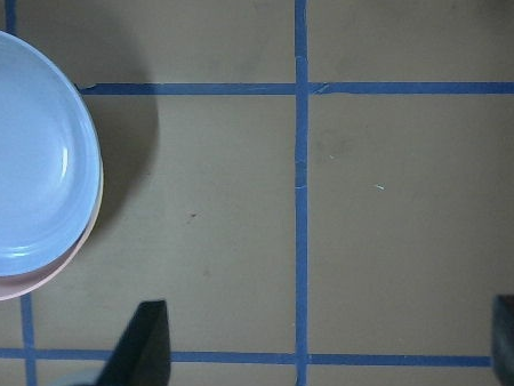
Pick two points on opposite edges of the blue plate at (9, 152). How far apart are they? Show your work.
Physical size ≈ 19.5 cm
Edges: (10, 35), (10, 274)
Apparent size = 274 - 35 = 239 px
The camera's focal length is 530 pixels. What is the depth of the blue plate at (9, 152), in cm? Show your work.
Distance = focal length × physical size / apparent size = 530 × 19.5 / 239 = 43.2 cm
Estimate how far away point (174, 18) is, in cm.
44.4
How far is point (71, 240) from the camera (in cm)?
42.5
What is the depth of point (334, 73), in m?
0.443
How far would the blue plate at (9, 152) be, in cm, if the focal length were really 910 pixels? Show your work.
Distance = focal length × physical size / apparent size = 910 × 19.5 / 239 = 74.2 cm
